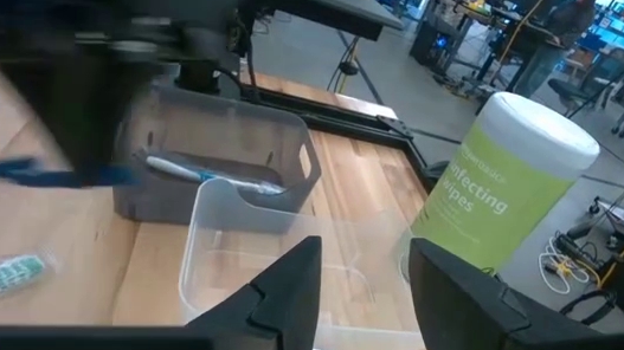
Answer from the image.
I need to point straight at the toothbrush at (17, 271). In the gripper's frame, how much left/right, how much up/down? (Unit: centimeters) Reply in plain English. To center the toothbrush at (17, 271) on the tool axis, the gripper moves 24.9 centimeters left and 10.3 centimeters down.
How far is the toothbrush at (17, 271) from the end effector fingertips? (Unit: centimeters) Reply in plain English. The distance from the fingertips to the toothbrush at (17, 271) is 30.7 centimeters.
